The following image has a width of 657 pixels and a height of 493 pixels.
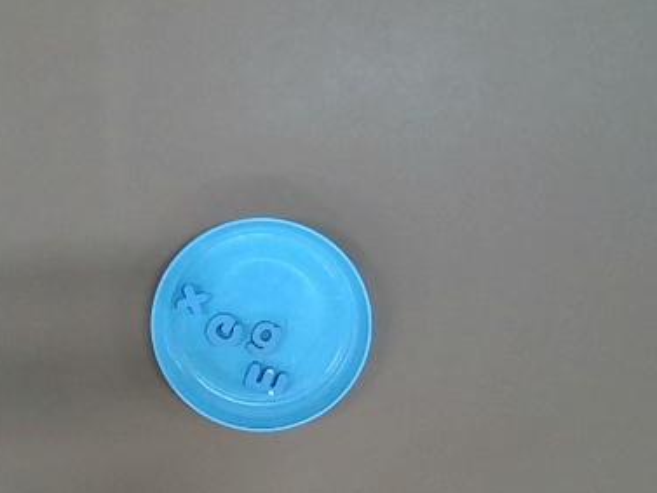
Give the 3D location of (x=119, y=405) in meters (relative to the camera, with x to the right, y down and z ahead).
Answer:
(-0.199, 0.151, 0.619)

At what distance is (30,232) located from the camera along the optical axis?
59.0 centimetres

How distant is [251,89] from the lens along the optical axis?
1.948 ft

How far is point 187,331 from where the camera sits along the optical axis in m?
0.608

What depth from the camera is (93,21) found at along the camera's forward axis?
571mm

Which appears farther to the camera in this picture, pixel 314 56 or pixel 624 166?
pixel 624 166

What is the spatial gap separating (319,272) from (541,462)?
287mm

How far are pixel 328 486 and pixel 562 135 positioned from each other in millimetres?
390

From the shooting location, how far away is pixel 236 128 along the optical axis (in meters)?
0.597

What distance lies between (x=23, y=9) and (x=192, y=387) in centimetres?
36.7

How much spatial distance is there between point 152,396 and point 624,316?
0.447 metres

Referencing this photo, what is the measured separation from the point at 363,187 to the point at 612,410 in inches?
12.62

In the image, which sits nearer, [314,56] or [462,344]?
[314,56]

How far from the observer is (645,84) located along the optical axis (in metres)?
0.629

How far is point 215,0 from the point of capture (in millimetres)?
580

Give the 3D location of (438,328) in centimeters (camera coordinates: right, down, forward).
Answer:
(10.0, 7.6, 64.1)

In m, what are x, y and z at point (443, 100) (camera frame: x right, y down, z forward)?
(0.098, -0.127, 0.612)

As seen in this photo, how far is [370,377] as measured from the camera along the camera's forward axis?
641 millimetres

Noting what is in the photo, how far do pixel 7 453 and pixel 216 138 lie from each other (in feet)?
1.201

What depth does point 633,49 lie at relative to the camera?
2.047ft

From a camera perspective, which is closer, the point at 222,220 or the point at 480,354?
the point at 222,220
